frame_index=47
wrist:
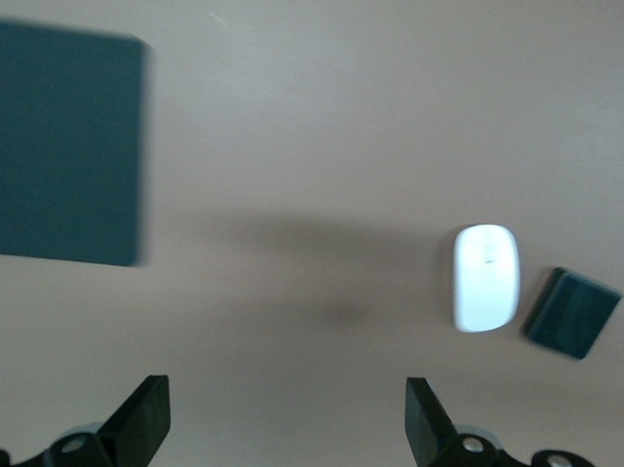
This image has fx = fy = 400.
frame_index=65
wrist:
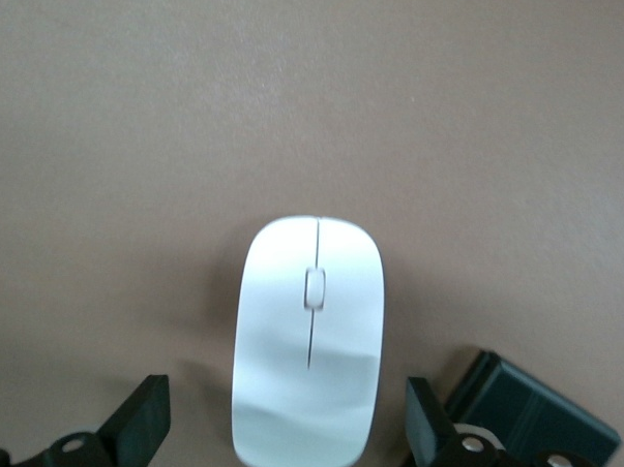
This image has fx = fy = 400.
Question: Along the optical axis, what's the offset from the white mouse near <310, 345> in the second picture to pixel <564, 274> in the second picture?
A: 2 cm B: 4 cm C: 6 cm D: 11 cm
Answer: B

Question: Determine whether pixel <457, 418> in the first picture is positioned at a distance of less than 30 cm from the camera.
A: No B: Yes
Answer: A

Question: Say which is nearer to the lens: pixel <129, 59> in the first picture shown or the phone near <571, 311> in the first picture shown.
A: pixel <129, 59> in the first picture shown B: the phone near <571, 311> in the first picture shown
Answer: A

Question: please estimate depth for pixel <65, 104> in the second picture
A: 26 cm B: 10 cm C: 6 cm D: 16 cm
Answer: D

